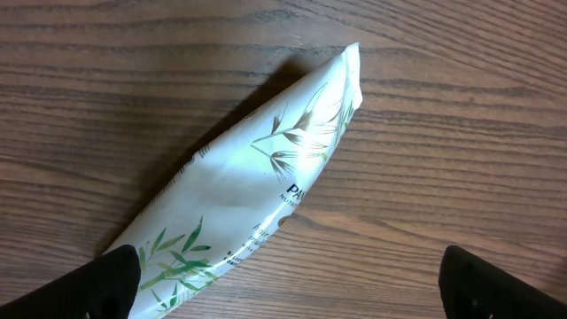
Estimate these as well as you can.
The tube at (227,200) is on the left or the right of the end effector? Reply in plain English.
The tube at (227,200)? left.
What's the remaining forward stroke to the tube at (227,200)? No need to be exact. Reply in plain English.
Still 53 millimeters.
